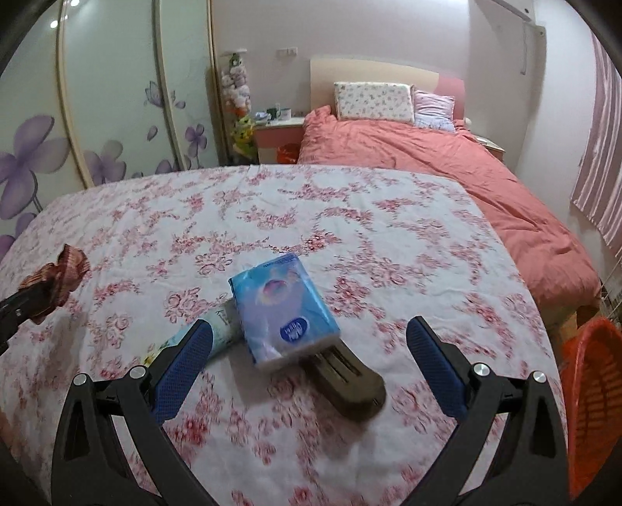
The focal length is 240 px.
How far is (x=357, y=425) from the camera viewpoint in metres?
0.114

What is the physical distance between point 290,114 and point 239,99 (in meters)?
0.467

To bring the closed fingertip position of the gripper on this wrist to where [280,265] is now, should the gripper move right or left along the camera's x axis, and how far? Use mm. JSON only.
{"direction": "left", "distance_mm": 23}

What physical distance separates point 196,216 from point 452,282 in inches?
11.58

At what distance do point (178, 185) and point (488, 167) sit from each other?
1.587 metres

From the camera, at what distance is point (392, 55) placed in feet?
4.858

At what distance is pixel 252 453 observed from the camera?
10.1 cm

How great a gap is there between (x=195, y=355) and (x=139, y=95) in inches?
60.04

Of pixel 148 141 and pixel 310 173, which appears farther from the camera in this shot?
pixel 148 141

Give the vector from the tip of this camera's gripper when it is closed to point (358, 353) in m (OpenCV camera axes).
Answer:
(0.031, 0.031, 0.022)

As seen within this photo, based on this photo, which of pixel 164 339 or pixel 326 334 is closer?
pixel 326 334

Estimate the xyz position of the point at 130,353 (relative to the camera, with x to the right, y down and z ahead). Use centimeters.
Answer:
(-14.6, 8.0, 14.0)

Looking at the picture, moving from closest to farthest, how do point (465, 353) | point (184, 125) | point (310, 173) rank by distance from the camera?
point (465, 353), point (310, 173), point (184, 125)

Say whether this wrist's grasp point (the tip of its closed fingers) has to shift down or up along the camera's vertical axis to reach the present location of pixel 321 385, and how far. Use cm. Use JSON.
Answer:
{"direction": "down", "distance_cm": 4.2}

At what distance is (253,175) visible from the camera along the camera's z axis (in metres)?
0.352

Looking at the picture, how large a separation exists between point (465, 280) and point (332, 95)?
6.711ft

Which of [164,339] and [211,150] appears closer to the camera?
[164,339]

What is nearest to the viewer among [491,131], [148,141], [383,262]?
[383,262]

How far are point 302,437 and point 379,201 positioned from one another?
26.4 centimetres

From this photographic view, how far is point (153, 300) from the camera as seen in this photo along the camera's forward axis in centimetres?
18.1

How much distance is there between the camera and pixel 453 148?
1301mm

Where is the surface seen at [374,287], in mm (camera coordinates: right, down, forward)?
(52, 27, 193)

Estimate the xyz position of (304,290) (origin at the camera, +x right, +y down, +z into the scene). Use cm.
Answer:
(-0.4, 2.3, 15.2)

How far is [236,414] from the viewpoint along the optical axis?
0.119 meters

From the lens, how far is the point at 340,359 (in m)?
0.134

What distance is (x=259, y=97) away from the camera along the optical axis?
181.1 centimetres

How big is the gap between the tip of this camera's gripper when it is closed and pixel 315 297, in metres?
0.022
